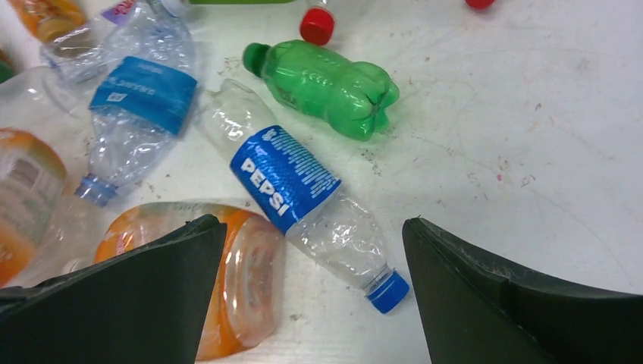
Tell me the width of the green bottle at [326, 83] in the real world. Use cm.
I'd say 5.6 cm.
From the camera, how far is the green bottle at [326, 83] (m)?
Its depth is about 0.257 m.
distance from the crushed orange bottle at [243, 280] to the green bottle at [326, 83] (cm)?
It's about 16.1 cm.
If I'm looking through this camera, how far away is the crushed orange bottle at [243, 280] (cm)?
23.5 cm or so.
